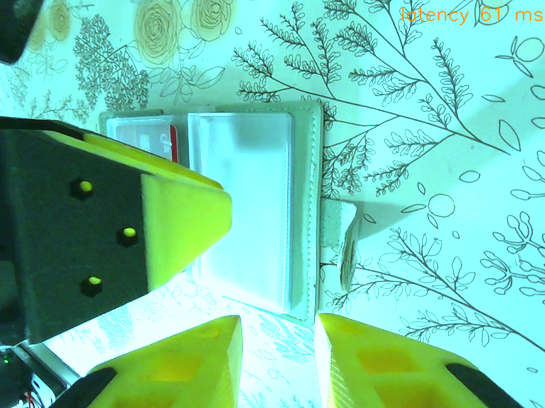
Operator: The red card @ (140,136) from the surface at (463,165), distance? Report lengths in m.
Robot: Around 0.166 m
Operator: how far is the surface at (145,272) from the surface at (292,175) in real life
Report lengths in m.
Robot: Around 0.077 m
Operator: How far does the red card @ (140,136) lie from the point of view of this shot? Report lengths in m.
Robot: Around 0.193 m
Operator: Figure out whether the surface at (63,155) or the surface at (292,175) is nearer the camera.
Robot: The surface at (63,155)
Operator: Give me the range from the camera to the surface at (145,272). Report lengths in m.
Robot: Around 0.098 m
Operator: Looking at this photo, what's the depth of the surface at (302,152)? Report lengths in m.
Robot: Around 0.147 m
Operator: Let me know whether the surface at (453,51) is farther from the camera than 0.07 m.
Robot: Yep
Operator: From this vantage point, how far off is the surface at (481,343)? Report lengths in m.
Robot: Around 0.123 m
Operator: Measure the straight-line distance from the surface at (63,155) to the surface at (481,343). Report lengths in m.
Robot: Around 0.152 m
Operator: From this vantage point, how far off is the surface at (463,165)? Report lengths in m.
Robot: Around 0.116 m
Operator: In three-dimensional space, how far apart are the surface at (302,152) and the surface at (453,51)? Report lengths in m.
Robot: Around 0.066 m
